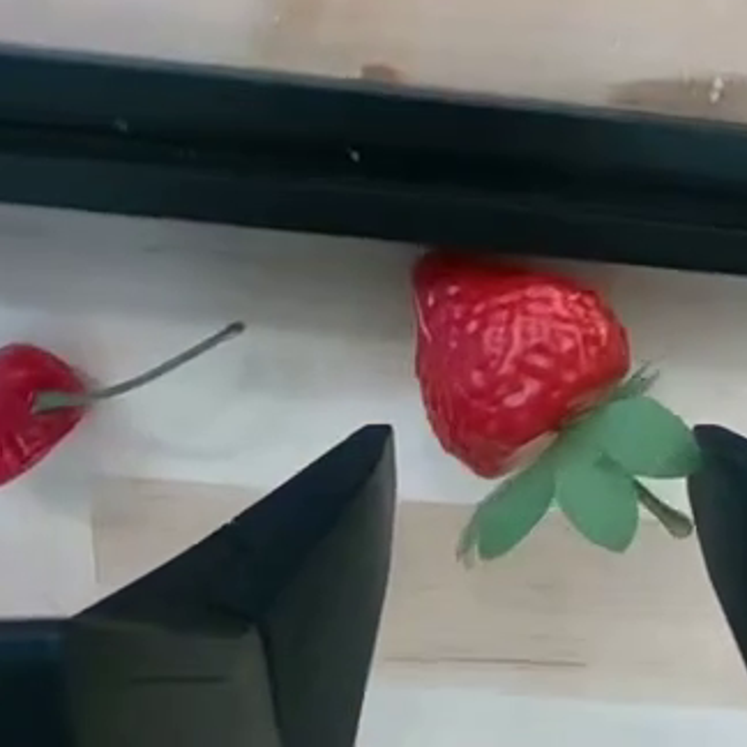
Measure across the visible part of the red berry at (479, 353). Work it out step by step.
True span ≈ 2.7 cm
Edge pixels: (425, 398), (570, 280)
Apparent span = √((570 − 425)² + (398 − 280)²) = 187 px
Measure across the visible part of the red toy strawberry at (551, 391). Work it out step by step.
True span ≈ 3.8 cm
Edge pixels: (523, 269), (586, 536)
Apparent span = √((586 − 523)² + (536 − 269)²) = 274 px
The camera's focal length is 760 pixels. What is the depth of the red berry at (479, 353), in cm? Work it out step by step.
Depth = focal length × true span / apparent span = 760 × 2.7 / 187 = 11.0 cm
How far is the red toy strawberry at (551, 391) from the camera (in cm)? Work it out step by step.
Depth = focal length × true span / apparent span = 760 × 3.8 / 274 = 10.5 cm
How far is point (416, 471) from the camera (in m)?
0.137
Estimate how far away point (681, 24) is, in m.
0.107
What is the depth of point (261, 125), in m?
0.098
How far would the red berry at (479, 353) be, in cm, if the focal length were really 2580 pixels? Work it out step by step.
Depth = focal length × true span / apparent span = 2580 × 2.7 / 187 = 37.3 cm
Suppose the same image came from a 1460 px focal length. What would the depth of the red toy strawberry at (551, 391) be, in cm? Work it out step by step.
Depth = focal length × true span / apparent span = 1460 × 3.8 / 274 = 20.2 cm
